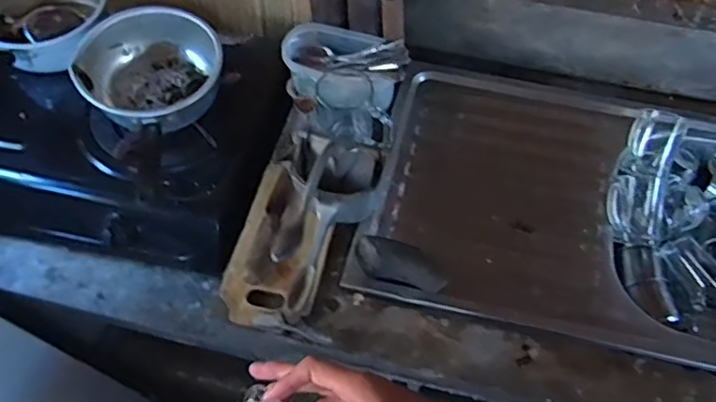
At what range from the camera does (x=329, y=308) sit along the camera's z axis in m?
0.727

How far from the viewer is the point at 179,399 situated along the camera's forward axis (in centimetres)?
146.4

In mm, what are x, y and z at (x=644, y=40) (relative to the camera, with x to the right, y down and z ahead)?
(422, -235, 841)

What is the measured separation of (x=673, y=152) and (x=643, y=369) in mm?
341

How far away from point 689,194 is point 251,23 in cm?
77.4

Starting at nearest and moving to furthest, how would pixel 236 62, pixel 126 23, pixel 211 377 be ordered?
pixel 126 23 → pixel 236 62 → pixel 211 377

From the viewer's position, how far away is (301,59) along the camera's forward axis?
0.887 meters

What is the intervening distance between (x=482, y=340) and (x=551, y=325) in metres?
0.094

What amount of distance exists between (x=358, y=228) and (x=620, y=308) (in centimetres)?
35.1

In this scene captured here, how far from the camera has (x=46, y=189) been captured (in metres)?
0.886

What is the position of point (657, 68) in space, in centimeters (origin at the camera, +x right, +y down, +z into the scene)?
(45.8, -20.1, 87.0)

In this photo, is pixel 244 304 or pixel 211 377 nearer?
pixel 244 304

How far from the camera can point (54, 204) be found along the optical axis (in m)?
0.891

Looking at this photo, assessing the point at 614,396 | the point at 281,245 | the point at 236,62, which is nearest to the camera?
the point at 281,245

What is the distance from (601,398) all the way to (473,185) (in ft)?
1.076

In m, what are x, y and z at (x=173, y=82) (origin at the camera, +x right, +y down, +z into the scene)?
(-0.279, -0.180, 0.920)

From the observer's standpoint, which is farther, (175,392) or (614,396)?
(175,392)

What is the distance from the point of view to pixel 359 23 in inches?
33.89

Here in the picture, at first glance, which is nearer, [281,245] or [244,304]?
[281,245]

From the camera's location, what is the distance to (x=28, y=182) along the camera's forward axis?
0.892 meters

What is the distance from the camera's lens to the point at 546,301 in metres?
0.721

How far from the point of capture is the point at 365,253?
0.724 m

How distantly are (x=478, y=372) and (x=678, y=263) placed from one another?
0.347m
